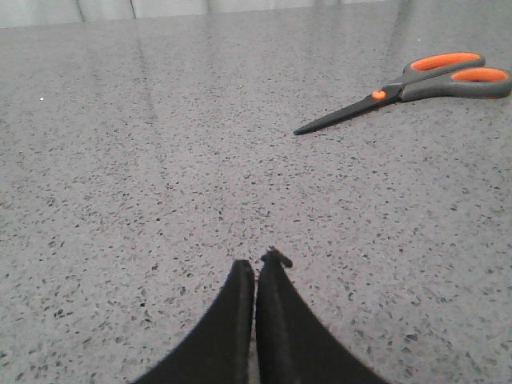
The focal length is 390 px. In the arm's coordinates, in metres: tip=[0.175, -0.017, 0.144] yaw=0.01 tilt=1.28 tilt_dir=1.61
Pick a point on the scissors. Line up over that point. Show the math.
Scissors: pixel (408, 89)
Where the gripper would land: (259, 357)
Gap right in the picture ≈ 0.116 m
Gap up in the picture ≈ 0.212 m
Picture right, in the arm's axes = (cos(yaw), sin(yaw)) = (cos(0.01), sin(0.01)) = (1.000, 0.010)
Picture up, in the arm's axes = (-sin(yaw), cos(yaw)) = (-0.010, 1.000)
Move = gap right × picture right + gap up × picture up = 0.116 × (1.000, 0.010) + 0.212 × (-0.010, 1.000) = (0.114, 0.213) m
New position = tip + move = (0.175, -0.017) + (0.114, 0.213) = (0.289, 0.196) m
Distance to move = √(0.114² + 0.213²) = 0.242 m
Already lined up (within 0.02 m)? 0.242 ≥ 0.02, so no
